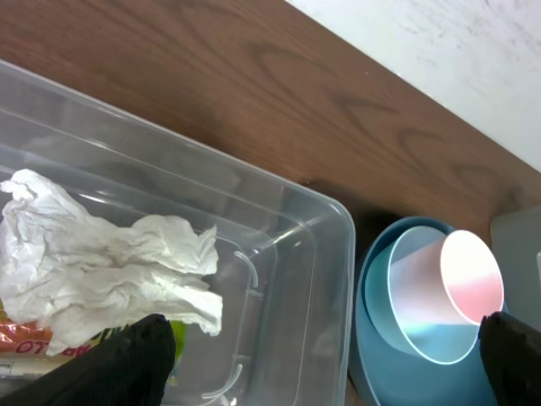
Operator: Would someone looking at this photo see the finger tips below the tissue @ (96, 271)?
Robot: yes
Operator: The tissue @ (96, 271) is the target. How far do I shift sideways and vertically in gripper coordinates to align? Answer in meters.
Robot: 0.128 m left, 0.051 m down
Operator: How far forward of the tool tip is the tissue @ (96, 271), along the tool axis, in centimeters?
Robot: roughly 9.5 cm
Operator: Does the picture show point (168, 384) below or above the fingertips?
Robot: below
